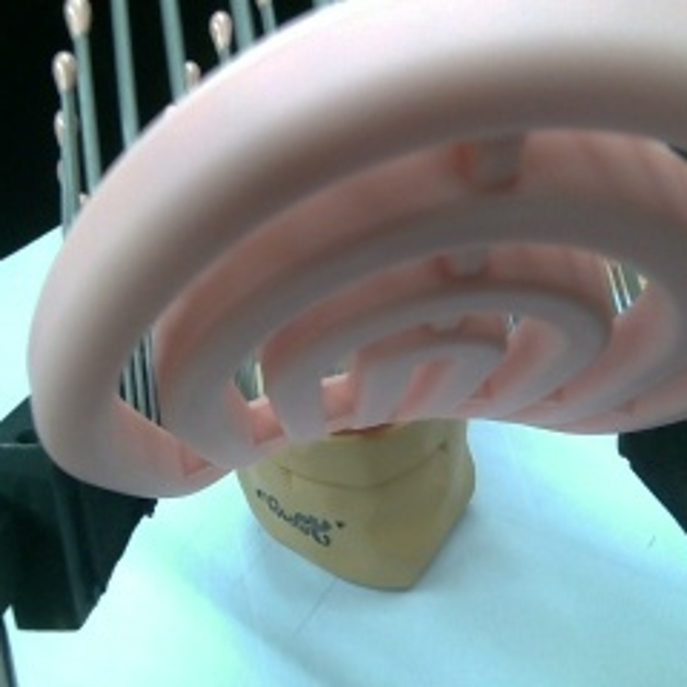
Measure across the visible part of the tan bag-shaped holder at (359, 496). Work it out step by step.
Actual span ≈ 7.3 cm
Opposite edges: (265, 529), (471, 494)
Span in pixels = √((471 - 265)² + (529 - 494)²) = 209 px
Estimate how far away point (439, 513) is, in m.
0.197
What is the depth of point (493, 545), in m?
0.217
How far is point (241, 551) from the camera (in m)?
0.234
